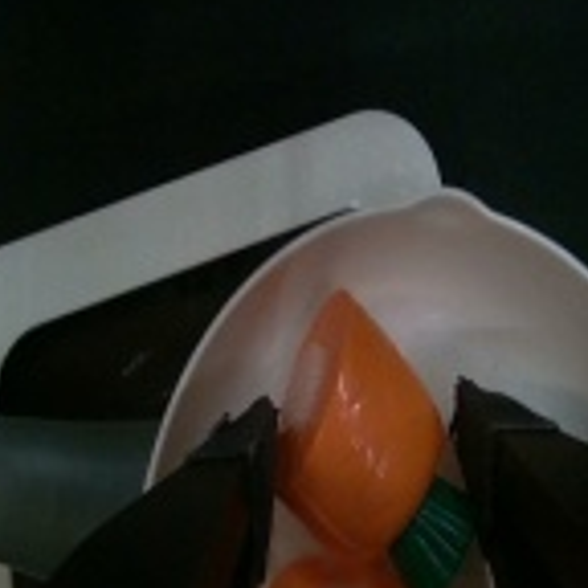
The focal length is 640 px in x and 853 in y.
**The point at (63, 304) is how far from the camera?**
The depth is 17.9 cm.

**what is distance between the point at (75, 83) and the point at (279, 59)**
About 6.9 cm apart.

**Depth-wise, which is further back, the point at (238, 206) or the point at (349, 459)?**
It would be the point at (238, 206).

**Tell me the distance between the camera and the point at (198, 581).**
I'd estimate 7.9 cm.

**i need the depth for the point at (451, 91)**
It's about 20.6 cm away.

